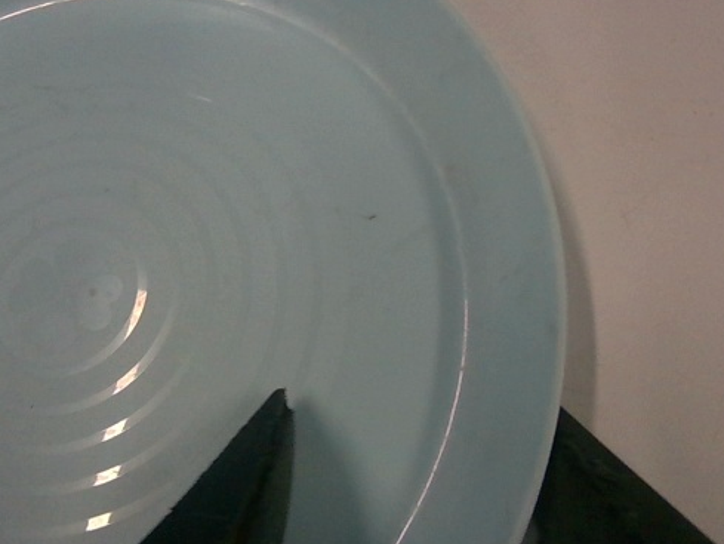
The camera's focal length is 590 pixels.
Prompt: What's the camera depth reading for pixel (205, 184)?
Response: The depth of pixel (205, 184) is 120 mm.

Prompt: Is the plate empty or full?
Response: The plate looks empty in the part that can be seen, apart from a tiny dark speck.

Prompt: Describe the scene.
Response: A pale blue, round dish with concentric rings near its middle rests on a plain, light-coloured surface. Two dark gripper fingers reach in from the bottom, one over the dish and the other by its outer edge. Light glints off the rings and the inner edge of the rim.

Prompt: How far does the camera sit from pixel (412, 187)?
Response: Relative to the camera, pixel (412, 187) sits at a depth of 116 mm.

Prompt: What's the camera's distance to the tray located at (165, 203)?
Response: Looking through the camera, the tray located at (165, 203) is about 119 mm away.

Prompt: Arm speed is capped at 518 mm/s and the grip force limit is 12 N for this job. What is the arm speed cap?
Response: The arm speed is capped at 518 mm/s.

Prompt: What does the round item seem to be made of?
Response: It seems to be made of smooth, slightly shiny plastic.

